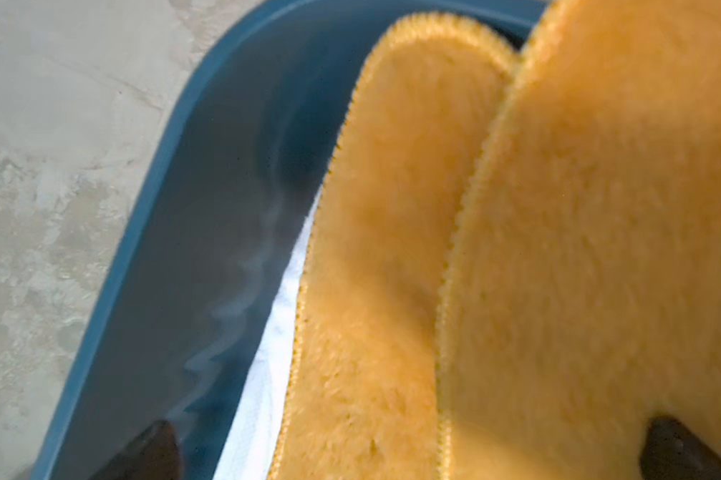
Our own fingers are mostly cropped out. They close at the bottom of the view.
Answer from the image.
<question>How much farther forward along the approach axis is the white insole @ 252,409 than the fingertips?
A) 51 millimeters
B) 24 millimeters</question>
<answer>A</answer>
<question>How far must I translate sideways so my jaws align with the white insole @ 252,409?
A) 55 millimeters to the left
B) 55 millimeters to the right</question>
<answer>A</answer>
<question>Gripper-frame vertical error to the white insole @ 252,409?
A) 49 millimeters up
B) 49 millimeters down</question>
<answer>B</answer>
